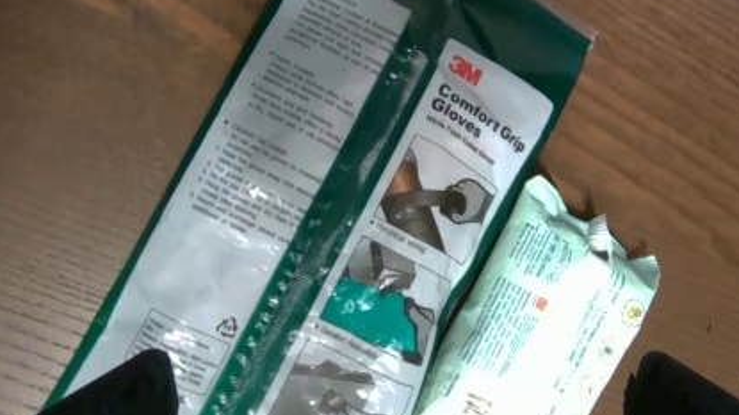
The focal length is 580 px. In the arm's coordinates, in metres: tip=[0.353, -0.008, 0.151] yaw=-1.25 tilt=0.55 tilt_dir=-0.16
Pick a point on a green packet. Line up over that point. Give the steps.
Green packet: pixel (324, 228)
Going straight down, the gripper lands at: (297, 268)
Offset right in the image ≈ 0.011 m
Offset up in the image ≈ 0.016 m
Image right, in the arm's axes = (cos(yaw), sin(yaw)) = (cos(-1.25), sin(-1.25)) = (0.315, -0.949)
Image up, in the arm's axes = (-sin(yaw), cos(yaw)) = (0.949, 0.315)
Move = offset right · image right + offset up · image up = 0.011 · (0.315, -0.949) + 0.016 · (0.949, 0.315) = (0.019, -0.005) m
New position = tip + move = (0.353, -0.008) + (0.019, -0.005) = (0.372, -0.013) m
Length of the move = √(0.019² + (-0.005)²) = 0.01965 m
Lined up already (within 0.02 m)? 0.01965 < 0.02, so yes
